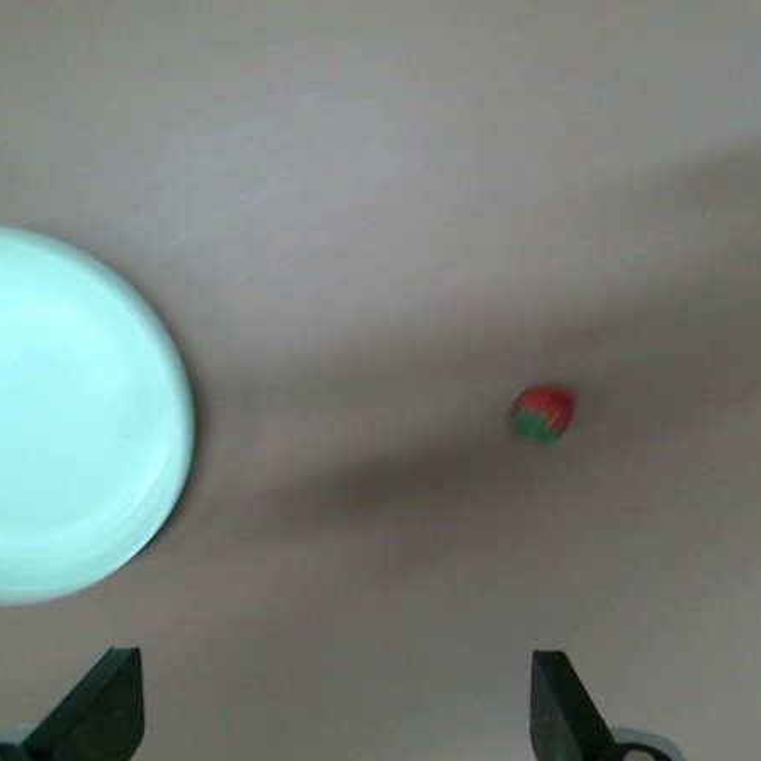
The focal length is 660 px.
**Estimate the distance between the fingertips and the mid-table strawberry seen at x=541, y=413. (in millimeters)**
237 millimetres

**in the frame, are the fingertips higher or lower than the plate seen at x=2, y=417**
lower

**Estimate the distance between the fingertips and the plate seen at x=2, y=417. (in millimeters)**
286 millimetres

